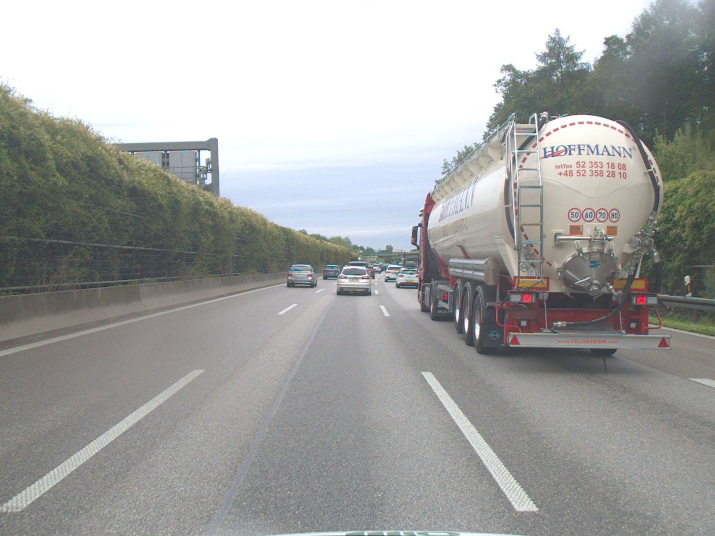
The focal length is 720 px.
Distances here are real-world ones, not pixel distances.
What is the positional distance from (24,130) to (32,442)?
10.0 metres

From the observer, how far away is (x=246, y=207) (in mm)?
46111

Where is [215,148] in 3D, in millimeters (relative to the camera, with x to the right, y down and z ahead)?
(-8123, -6510, 41450)

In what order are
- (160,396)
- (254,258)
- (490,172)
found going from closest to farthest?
(160,396) < (490,172) < (254,258)

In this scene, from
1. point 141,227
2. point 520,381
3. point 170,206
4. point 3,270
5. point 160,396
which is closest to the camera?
point 160,396

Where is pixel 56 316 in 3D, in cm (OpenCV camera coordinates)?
(-637, 99, 1535)

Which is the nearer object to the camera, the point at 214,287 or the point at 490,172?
the point at 490,172

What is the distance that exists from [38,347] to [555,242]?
9.19 m

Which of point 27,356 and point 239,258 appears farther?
point 239,258

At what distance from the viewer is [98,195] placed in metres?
19.2

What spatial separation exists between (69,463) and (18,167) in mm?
10348

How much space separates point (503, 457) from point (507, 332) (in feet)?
14.0

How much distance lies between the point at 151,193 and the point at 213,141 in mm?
18503

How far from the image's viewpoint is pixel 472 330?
14.3 meters

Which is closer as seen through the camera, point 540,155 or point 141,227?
point 540,155

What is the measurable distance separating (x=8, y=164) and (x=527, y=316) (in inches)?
394

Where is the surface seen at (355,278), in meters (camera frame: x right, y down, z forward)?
(-0.08, 0.50, 36.13)

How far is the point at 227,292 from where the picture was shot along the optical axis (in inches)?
1369

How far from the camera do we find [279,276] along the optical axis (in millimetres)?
56345

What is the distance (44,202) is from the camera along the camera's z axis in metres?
15.9

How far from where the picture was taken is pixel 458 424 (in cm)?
710

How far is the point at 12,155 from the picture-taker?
564 inches

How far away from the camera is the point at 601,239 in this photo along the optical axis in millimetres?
9630
